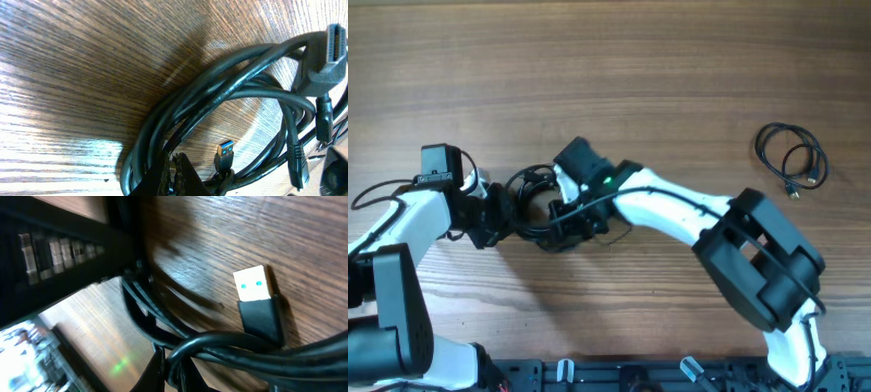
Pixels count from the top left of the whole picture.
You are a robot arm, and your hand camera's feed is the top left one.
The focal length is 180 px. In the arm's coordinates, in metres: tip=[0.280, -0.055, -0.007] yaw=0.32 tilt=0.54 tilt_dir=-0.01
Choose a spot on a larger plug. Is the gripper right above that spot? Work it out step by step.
Larger plug: pixel (326, 60)
Where the gripper would land: (163, 146)
Offset right in the image ~ 0.060 m
Offset up in the image ~ 0.054 m
Image right, in the arm's axes = (cos(yaw), sin(yaw)) = (cos(0.32), sin(0.32)) = (0.949, 0.315)
Image up, in the arm's axes = (-sin(yaw), cos(yaw)) = (-0.315, 0.949)
Move = offset right * image right + offset up * image up = 0.060 * (0.949, 0.315) + 0.054 * (-0.315, 0.949) = (0.040, 0.070) m
Goal = tip + move = (0.280, -0.055) + (0.040, 0.070) = (0.320, 0.015) m
Length of the move = sqrt(0.040**2 + 0.070**2) = 0.081 m
Lined up (within 0.02 m)? 0.081 >= 0.02, so no
